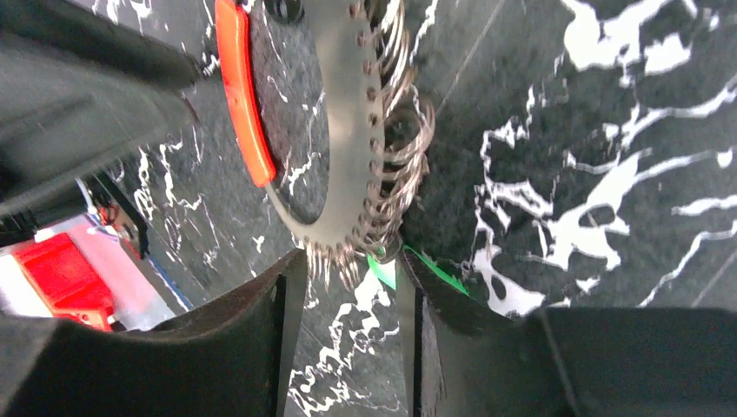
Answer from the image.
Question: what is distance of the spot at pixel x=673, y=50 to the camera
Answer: 8 centimeters.

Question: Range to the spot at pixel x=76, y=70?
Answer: 13 centimeters.

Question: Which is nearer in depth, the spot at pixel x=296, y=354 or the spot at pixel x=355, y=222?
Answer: The spot at pixel x=355, y=222 sits closer.

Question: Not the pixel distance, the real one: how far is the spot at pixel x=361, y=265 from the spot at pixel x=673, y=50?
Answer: Approximately 13 centimeters.

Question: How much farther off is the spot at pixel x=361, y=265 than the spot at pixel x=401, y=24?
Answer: I'd say 6 centimeters.

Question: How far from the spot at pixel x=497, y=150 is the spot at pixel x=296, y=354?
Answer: 21 centimeters or so.

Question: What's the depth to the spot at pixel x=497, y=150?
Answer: I'd estimate 11 centimeters.

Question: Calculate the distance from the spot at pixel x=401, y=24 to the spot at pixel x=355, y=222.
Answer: I'd say 8 centimeters.

